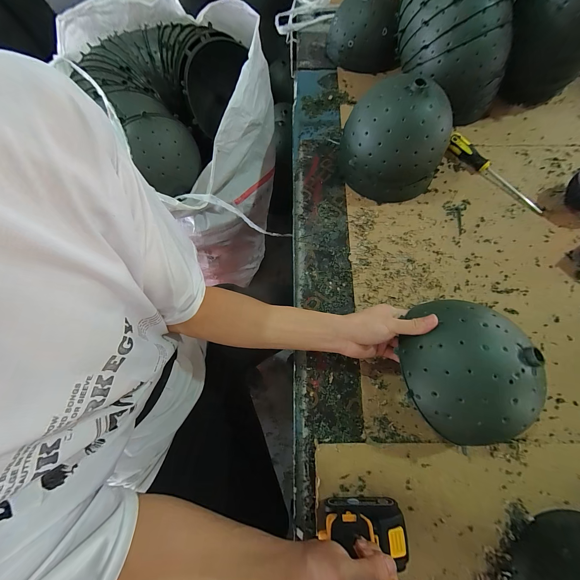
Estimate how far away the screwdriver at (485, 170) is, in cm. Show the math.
Edge pixels: (451, 135), (542, 215)
Actual span parallel to the image plane ~ 26.5 cm
Span in the image = sqrt((542 - 451)**2 + (215 - 135)**2) = 121 px
Focal length ~ 250 px
Depth = focal length * actual span / span in the image = 250 * 26.5 / 121 = 54.8 cm
